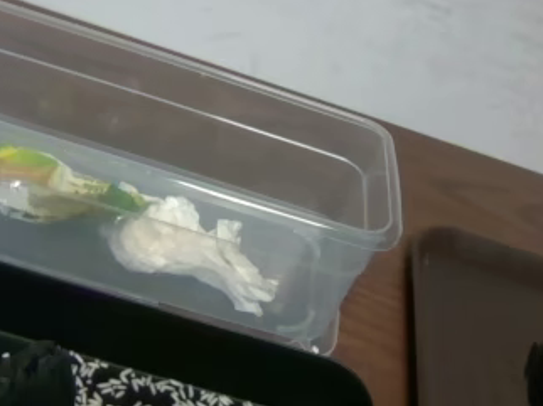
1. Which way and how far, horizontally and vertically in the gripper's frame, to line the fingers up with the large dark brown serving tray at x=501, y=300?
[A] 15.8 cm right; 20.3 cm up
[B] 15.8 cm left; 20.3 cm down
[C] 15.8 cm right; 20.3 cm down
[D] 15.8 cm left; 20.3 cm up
C
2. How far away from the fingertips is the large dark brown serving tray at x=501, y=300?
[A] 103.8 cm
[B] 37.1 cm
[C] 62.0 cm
B
